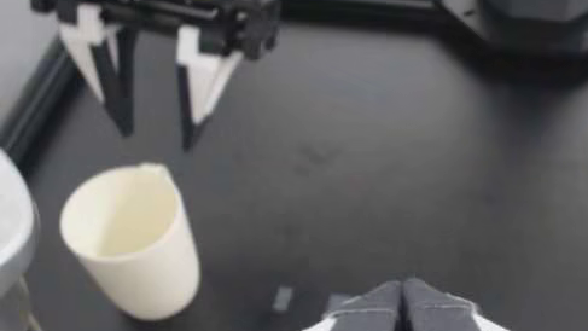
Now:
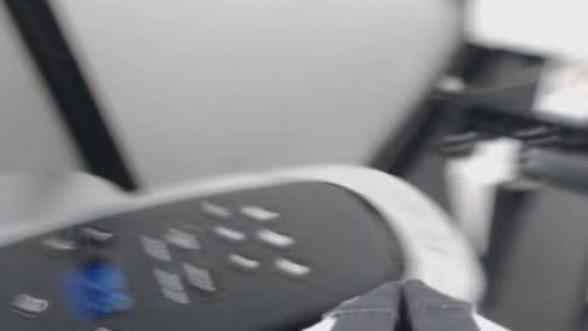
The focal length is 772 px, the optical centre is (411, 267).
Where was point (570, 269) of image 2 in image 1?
[266, 154]
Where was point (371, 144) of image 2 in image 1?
[33, 45]
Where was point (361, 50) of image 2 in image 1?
out of view
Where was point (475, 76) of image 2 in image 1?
out of view
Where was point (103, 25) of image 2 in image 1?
out of view
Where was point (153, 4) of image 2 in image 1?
out of view
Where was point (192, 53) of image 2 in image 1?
out of view
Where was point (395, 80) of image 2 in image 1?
out of view
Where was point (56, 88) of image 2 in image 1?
out of view
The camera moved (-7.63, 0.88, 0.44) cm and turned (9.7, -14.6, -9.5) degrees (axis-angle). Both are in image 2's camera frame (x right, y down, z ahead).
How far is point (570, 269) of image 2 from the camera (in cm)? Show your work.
Same point in image 1: (266, 154)
Lens distortion: small
With the camera's turn undone = (266, 154) rotated by (-9.7, 14.6, 9.5) degrees = (474, 281)
Disparity in x = 474 − 570 = -96 px
Pixels from centre = 474 − 411 = 63 px
Depth = (focal length × move right − pixels from centre × move ahead) / disparity = (772 × (-7.63) − 63 × 0.44) / (-96) = (-5890.36 − 27.72) / (-96) = -5918.08 / (-96) = 61.6 cm
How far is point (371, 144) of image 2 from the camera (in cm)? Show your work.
Same point in image 1: (33, 45)
Lens distortion: small
With the camera's turn undone = (33, 45) rotated by (-9.7, 14.6, 9.5) degrees = (288, 156)
Disparity in x = 288 − 371 = -83 px
Pixels from centre = 288 − 411 = -123 px
Depth = (focal length × move right − pixels from centre × move ahead) / disparity = (772 × (-7.63) − (-123) × 0.44) / (-83) = (-5890.36 − (-54.12)) / (-83) = -5836.24 / (-83) = 70.3 cm
